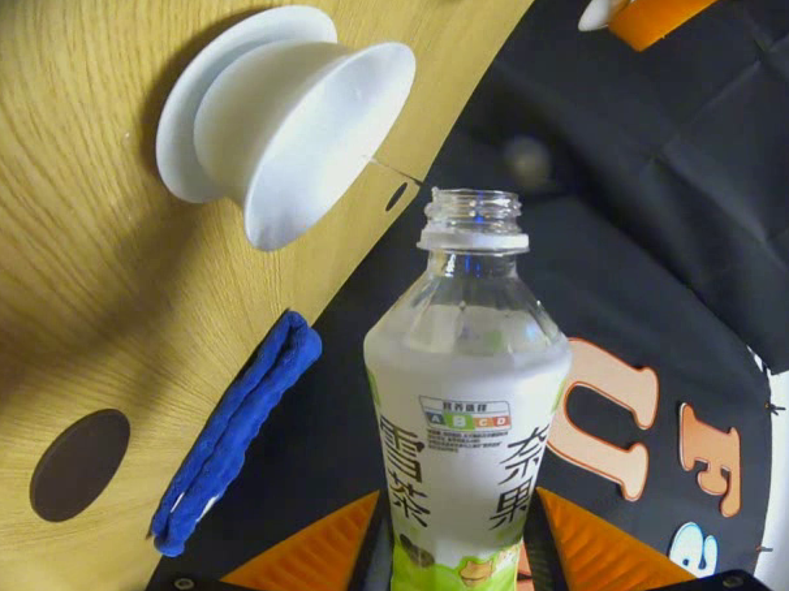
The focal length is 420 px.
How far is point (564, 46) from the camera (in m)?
0.72
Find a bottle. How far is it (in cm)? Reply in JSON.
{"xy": [466, 344], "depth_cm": 9.0}
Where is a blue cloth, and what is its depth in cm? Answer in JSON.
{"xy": [292, 348], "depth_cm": 38.6}
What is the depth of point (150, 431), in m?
0.21
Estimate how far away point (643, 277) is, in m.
0.95
